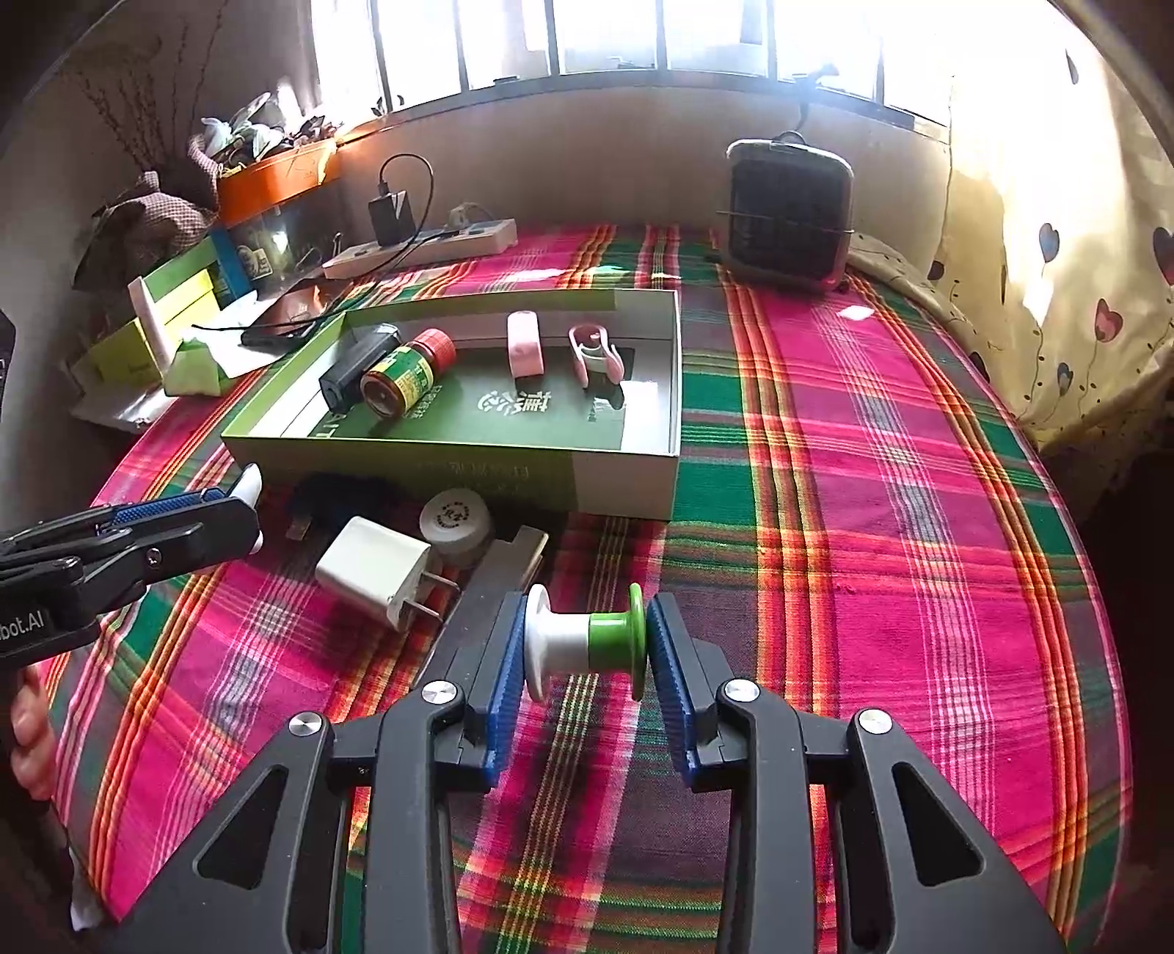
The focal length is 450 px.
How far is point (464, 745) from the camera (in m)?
0.07
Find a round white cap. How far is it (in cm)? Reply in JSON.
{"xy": [453, 517], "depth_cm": 16.4}
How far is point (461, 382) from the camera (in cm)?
25.6
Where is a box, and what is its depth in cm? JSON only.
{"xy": [440, 462], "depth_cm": 17.2}
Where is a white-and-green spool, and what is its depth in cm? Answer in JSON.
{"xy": [588, 641], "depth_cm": 10.8}
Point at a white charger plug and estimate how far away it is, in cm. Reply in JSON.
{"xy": [378, 572], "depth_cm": 14.7}
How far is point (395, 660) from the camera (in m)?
0.14
